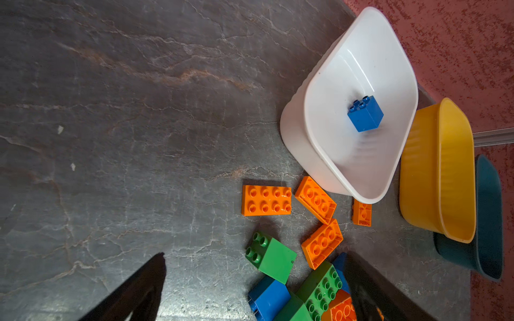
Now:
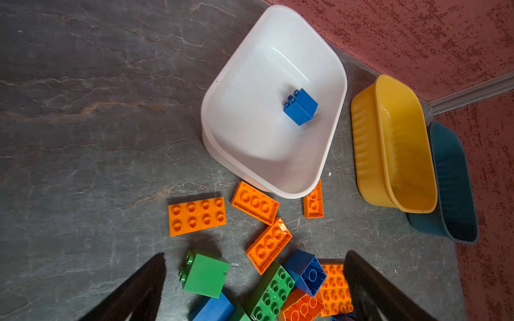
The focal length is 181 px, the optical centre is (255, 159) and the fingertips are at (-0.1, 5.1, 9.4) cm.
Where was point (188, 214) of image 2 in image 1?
[261, 198]
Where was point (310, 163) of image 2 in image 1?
[375, 171]
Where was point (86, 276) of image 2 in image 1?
[170, 237]
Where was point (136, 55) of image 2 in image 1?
[231, 30]
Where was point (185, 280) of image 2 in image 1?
[259, 260]
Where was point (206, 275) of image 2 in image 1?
[278, 260]
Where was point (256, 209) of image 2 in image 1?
[315, 206]
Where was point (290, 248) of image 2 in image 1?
[336, 250]
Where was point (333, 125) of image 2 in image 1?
[403, 138]
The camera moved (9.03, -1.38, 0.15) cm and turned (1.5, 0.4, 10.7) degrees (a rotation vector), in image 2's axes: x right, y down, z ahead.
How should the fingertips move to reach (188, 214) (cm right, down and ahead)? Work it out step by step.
Match in image 1: (261, 198)
Lens distortion: small
Corrected for the turn = (261, 198) rotated by (-1.5, -0.4, -10.7) degrees = (267, 201)
Parallax in x = 267 − 188 = 79 px
Pixels from centre = 267 − 255 = 12 px
Depth = (focal length × move right − pixels from centre × move ahead) / parallax = (181 × 9.03 − 12 × 0.15) / 79 = (1634.43 − 1.8) / 79 = 1632.63 / 79 = 20.7 cm
Right of the camera ≈ -7.6 cm
Down from the camera ≈ 5.9 cm
From the fingertips = (right, down, depth) − fingertips = (-7.6, 5.9, 20.7) − (-0.1, 5.1, 9.4) = (-7.5, 0.8, 11.3) cm
Between the fingers? no
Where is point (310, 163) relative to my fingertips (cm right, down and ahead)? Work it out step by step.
Match in image 1: (375, 171)
Lens distortion: small
Corrected for the turn = (375, 171) rotated by (-1.5, -0.4, -10.7) degrees = (374, 153)
Parallax in x = 374 − 310 = 64 px
Pixels from centre = 374 − 255 = 119 px
Depth = (focal length × move right − pixels from centre × move ahead) / parallax = (181 × 9.03 − 119 × 0.15) / 64 = (1634.43 − 17.85) / 64 = 1616.58 / 64 = 25.3 cm
Right of the camera ≈ 7.8 cm
Down from the camera ≈ 0.5 cm
From the fingertips = (right, down, depth) − fingertips = (7.8, 0.5, 25.3) − (-0.1, 5.1, 9.4) = (7.9, -4.6, 15.9) cm
Between the fingers? no
